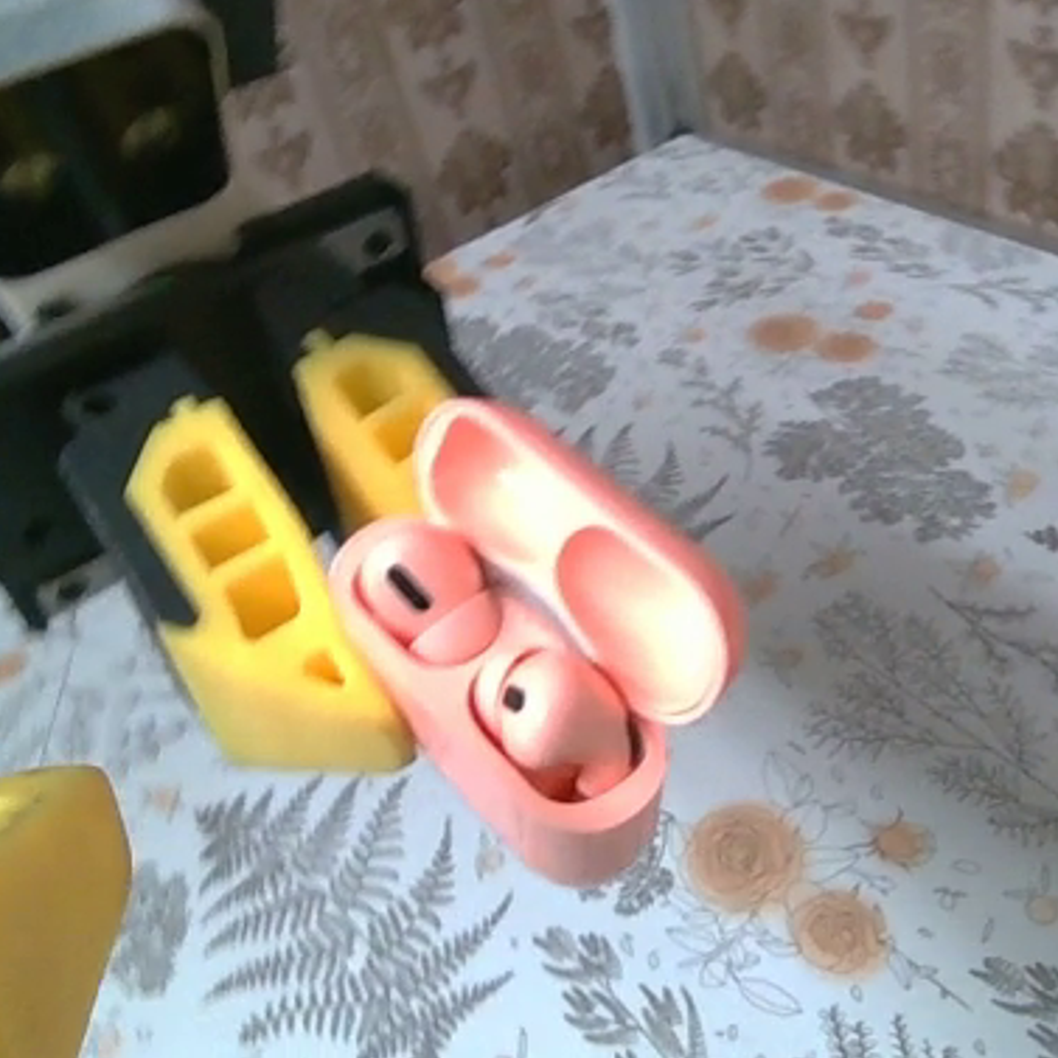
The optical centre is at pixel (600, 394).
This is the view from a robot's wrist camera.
> What would the coordinates of the earbud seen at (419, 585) be in the camera's reference frame (x right, y up, z backward), in inches?
(-1.0, -1.0, -6.0)
